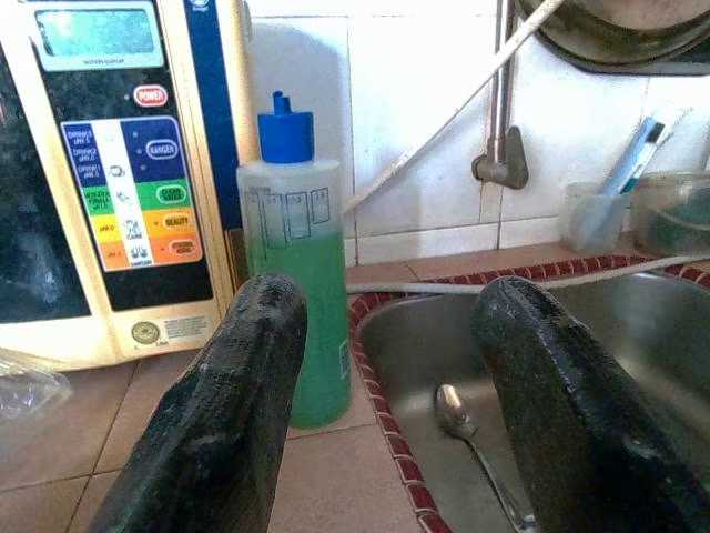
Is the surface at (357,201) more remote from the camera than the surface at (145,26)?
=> yes
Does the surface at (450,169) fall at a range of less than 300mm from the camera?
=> no
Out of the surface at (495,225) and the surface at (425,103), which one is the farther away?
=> the surface at (495,225)
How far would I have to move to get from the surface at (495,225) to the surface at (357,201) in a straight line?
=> 189mm
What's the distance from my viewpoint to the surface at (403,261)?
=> 555mm
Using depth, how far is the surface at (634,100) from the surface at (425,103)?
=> 278mm
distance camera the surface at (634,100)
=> 557mm
